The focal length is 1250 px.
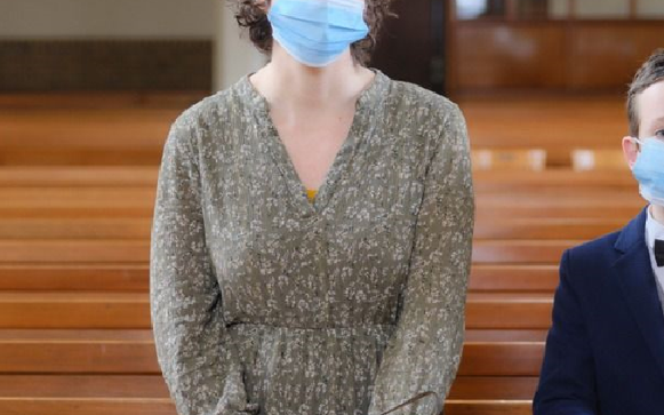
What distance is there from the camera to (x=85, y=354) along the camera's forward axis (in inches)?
112

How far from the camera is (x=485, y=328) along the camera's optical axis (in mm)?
3164

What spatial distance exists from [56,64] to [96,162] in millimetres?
4245

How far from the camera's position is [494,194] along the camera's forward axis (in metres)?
4.98

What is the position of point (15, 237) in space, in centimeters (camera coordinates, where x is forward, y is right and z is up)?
(420, -105, -10)

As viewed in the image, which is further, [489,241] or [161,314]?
[489,241]

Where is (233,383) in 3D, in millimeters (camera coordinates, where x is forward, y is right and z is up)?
(1842, -143, -257)

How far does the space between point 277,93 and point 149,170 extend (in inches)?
157

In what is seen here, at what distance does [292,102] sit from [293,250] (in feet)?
0.80

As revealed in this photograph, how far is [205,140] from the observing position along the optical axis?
190 cm

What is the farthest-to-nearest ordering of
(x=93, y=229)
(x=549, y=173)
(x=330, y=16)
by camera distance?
(x=549, y=173)
(x=93, y=229)
(x=330, y=16)

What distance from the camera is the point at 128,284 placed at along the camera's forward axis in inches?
140

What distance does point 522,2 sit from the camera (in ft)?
39.2

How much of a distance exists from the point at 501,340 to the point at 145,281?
103 centimetres

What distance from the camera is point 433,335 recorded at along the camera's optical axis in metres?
1.80

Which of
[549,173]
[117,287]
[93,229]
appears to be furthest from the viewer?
[549,173]

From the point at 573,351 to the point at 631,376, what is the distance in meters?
0.09

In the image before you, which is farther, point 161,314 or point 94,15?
point 94,15

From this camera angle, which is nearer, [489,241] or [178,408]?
[178,408]

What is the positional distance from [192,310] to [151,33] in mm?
11090

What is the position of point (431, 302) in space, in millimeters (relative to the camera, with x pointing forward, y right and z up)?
(1807, 144, -137)

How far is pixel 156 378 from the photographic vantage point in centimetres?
281

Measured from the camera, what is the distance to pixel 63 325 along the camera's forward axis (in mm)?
3233
